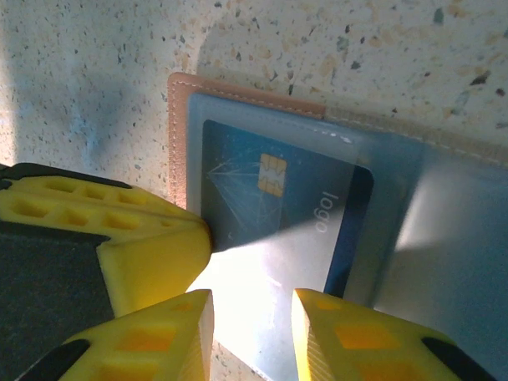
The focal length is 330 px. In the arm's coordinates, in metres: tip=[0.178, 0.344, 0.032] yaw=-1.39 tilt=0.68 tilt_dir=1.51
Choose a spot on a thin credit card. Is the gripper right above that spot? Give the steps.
Thin credit card: at (281, 217)
Going straight down, the gripper lands at: (276, 285)
Offset right in the image ≈ 0.001 m
Offset up in the image ≈ 0.023 m
Image right, in the arm's axes = (cos(yaw), sin(yaw)) = (cos(-1.39), sin(-1.39)) = (0.180, -0.984)
Image up, in the arm's axes = (-sin(yaw), cos(yaw)) = (0.984, 0.180)
Move = offset right · image right + offset up · image up = 0.001 · (0.180, -0.984) + 0.023 · (0.984, 0.180) = (0.023, 0.003) m
New position = tip + move = (0.178, 0.344) + (0.023, 0.003) = (0.201, 0.347) m
Distance to move = √(0.023² + 0.003²) = 0.023 m
Lined up (within 0.02 m)? 0.023 ≥ 0.02, so no
